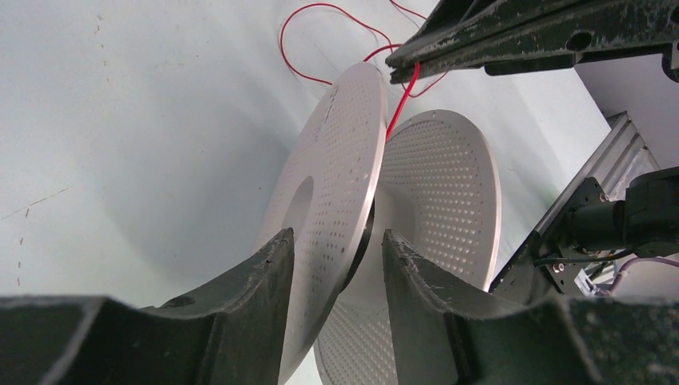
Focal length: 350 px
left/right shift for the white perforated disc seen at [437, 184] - 5.7cm to the right.
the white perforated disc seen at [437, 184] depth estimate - 20.0cm.
